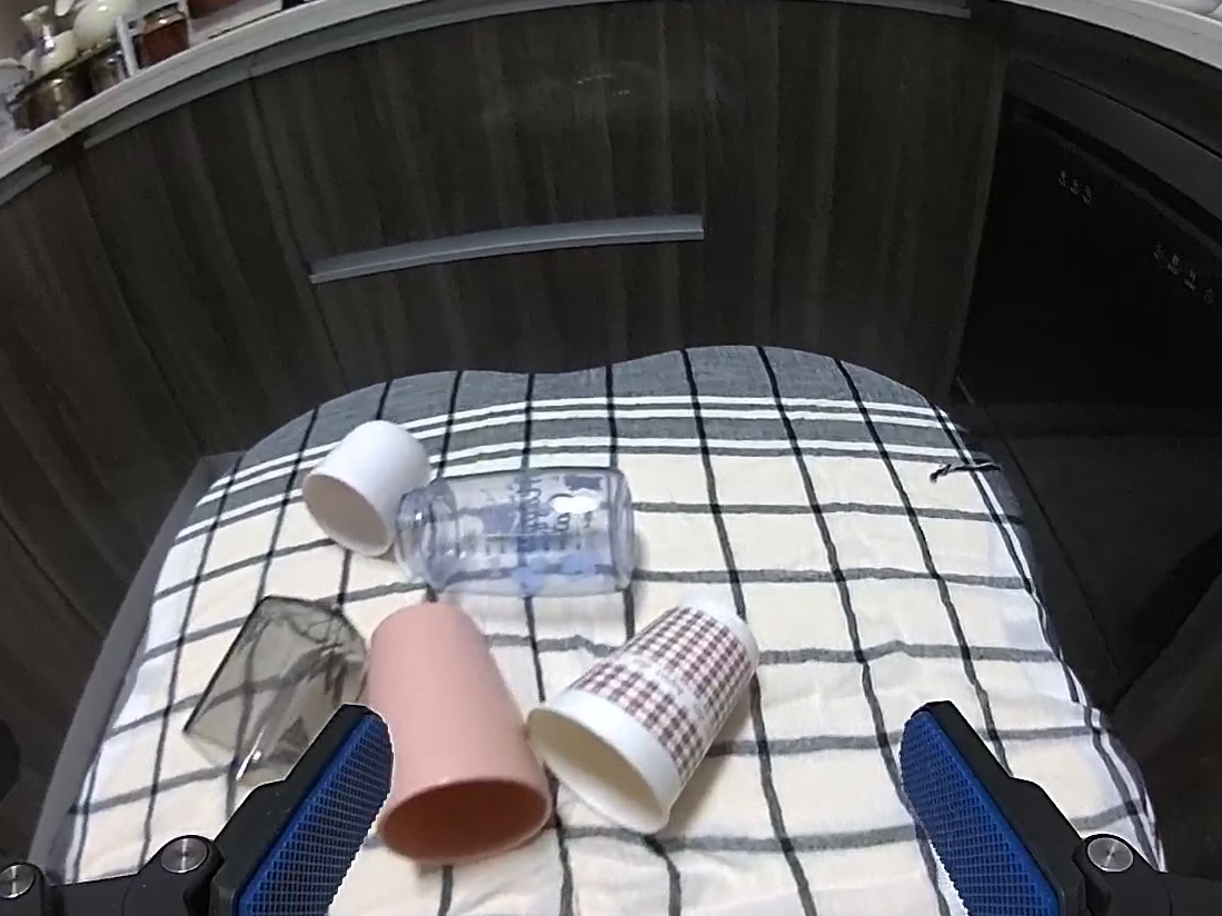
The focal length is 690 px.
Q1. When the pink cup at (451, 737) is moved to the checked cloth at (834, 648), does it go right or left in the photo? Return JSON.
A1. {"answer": "right"}

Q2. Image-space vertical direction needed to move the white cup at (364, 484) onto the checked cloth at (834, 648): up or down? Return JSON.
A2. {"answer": "down"}

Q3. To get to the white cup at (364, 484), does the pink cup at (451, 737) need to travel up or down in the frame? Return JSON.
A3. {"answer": "up"}

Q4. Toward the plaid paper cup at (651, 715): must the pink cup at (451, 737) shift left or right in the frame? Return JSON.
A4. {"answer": "right"}

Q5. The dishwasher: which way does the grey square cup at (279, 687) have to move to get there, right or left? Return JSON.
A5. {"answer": "right"}

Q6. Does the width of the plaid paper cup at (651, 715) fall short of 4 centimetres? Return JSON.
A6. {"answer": false}

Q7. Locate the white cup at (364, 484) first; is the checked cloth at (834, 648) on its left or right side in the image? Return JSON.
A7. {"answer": "right"}

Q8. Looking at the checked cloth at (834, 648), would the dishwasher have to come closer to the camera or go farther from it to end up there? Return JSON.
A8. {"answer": "closer"}

